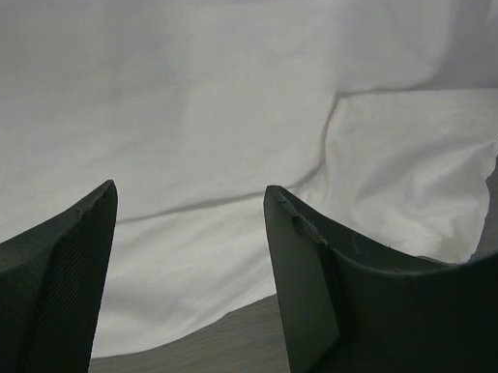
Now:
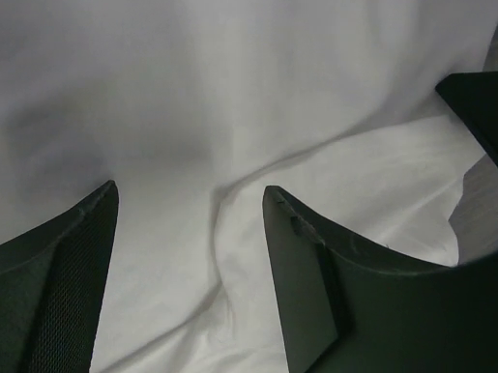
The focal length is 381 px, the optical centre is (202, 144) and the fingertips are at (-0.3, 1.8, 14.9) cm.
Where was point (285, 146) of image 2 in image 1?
[376, 82]
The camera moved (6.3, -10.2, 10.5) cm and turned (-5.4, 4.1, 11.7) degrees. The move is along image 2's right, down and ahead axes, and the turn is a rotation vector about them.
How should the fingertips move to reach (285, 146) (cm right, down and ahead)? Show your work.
Match in image 1: (376, 82)
Lens distortion: small
With the camera's turn undone = (376, 82) rotated by (5.4, -4.1, -11.7) degrees = (328, 16)
Shift in y = 16 - 146 = -130 px
Pixels from centre = 16 - 144 = -128 px
Depth = (focal length · move down - pixels from centre · move ahead) / shift = (381 · (-10.2) - (-128) · 10.5) / (-130) = (-3886.2 - (-1344)) / (-130) = -2542.2 / (-130) = 19.6 cm
Right of the camera = (x - centre x) · depth / focal length = (285 - 202) · 19.6 / 381 = 4.3 cm
Down from the camera = (y - centre y) · depth / focal length = (146 - 144) · 19.6 / 381 = 0.1 cm
From the fingertips = (right, down, depth) - fingertips = (4.3, 0.1, 19.6) - (-0.3, 1.8, 14.9) = (4.6, -1.7, 4.7) cm
Would the fingertips close on that exact spot? no
